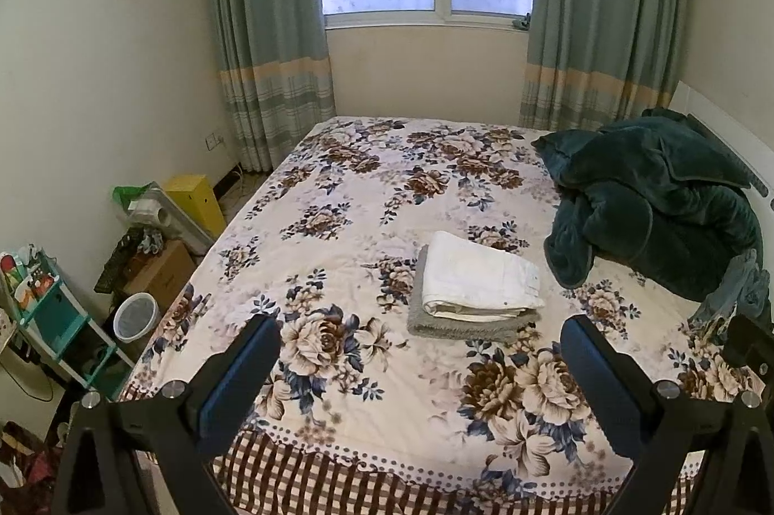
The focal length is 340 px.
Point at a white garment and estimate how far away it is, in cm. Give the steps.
Position in the image: (470, 282)
Endpoints: (424, 271), (539, 291)
Span in the image = √((539 - 424)² + (291 - 271)²) = 117 px
Actual span ≈ 28.6 cm
Distance = focal length × actual span / span in the image = 340 × 28.6 / 117 = 83.1 cm
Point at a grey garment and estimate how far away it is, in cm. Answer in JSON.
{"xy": [420, 322], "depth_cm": 75.2}
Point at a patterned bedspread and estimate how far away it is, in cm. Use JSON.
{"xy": [380, 437], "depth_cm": 56.8}
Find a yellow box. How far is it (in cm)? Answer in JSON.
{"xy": [191, 192], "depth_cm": 148.9}
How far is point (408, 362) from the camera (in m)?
0.715
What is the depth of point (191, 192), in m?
1.489
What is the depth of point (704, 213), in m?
0.813
